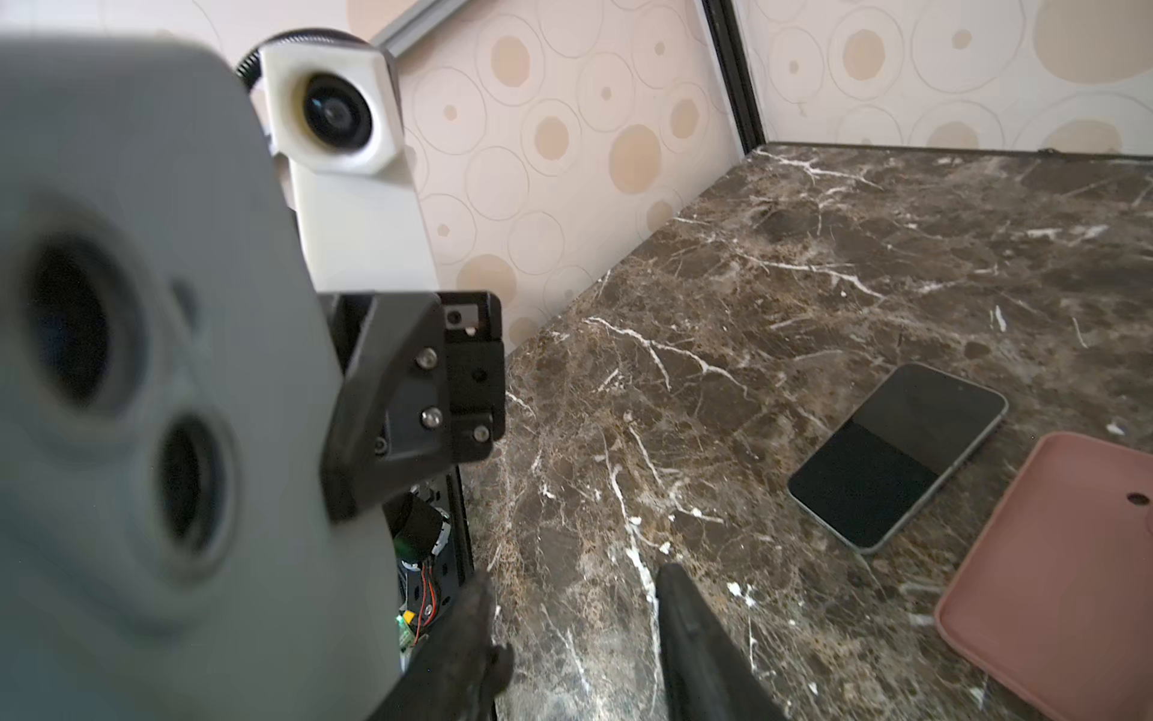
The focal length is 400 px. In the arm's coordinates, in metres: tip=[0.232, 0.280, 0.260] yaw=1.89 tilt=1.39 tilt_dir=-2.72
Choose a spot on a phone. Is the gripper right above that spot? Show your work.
Phone: at (922, 422)
Spot straight below the gripper: (571, 587)
Gap right in the image ≈ 0.166 m
Gap up in the image ≈ 0.161 m
Image right, in the arm's axes = (cos(yaw), sin(yaw)) = (cos(1.89), sin(1.89)) = (-0.314, 0.949)
Image up, in the arm's axes = (-sin(yaw), cos(yaw)) = (-0.949, -0.314)
Move = gap right · image right + gap up · image up = 0.166 · (-0.314, 0.949) + 0.161 · (-0.949, -0.314) = (-0.205, 0.107) m
Target = tip + move = (0.232, 0.280) + (-0.205, 0.107) = (0.027, 0.387) m
Length of the move = √((-0.205)² + 0.107²) = 0.231 m
Lined up (within 0.02 m)? 0.231 ≥ 0.02, so no
